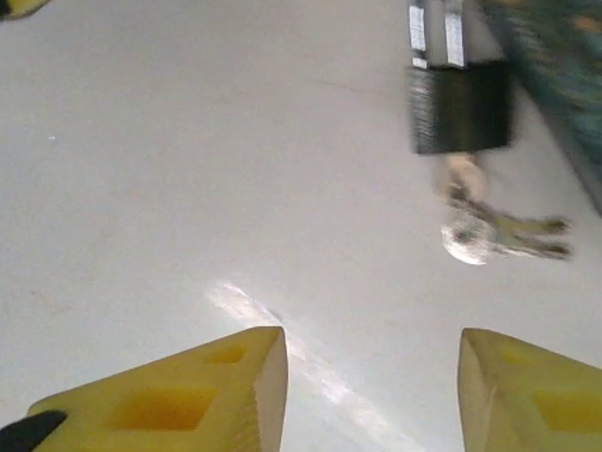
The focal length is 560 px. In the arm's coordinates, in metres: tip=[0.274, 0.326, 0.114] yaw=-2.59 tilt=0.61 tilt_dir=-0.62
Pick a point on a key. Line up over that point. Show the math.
Key: at (481, 230)
Where the gripper would land: (448, 282)
Offset right in the picture ≈ 0.011 m
Offset up in the picture ≈ 0.018 m
Picture right, in the arm's axes = (cos(yaw), sin(yaw)) = (cos(-2.59), sin(-2.59)) = (-0.852, -0.524)
Picture up, in the arm's axes = (-sin(yaw), cos(yaw)) = (0.524, -0.852)
Move = offset right × picture right + offset up × picture up = 0.011 × (-0.852, -0.524) + 0.018 × (0.524, -0.852) = (0.000, -0.021) m
Goal = tip + move = (0.274, 0.326) + (0.000, -0.021) = (0.274, 0.305) m
Length of the move = √(0.000² + (-0.021)²) = 0.021 m
Already lined up (within 0.02 m)? 0.021 ≥ 0.02, so no
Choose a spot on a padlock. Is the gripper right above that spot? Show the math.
Padlock: at (458, 105)
Where the gripper would land: (448, 282)
Offset right in the picture ≈ 0.006 m
Offset up in the picture ≈ 0.057 m
Picture right, in the arm's axes = (cos(yaw), sin(yaw)) = (cos(-2.59), sin(-2.59)) = (-0.852, -0.524)
Picture up, in the arm's axes = (-sin(yaw), cos(yaw)) = (0.524, -0.852)
Move = offset right × picture right + offset up × picture up = 0.006 × (-0.852, -0.524) + 0.057 × (0.524, -0.852) = (0.025, -0.052) m
Goal = tip + move = (0.274, 0.326) + (0.025, -0.052) = (0.299, 0.274) m
Length of the move = √(0.025² + (-0.052)²) = 0.058 m
Lined up (within 0.02 m)? 0.058 ≥ 0.02, so no
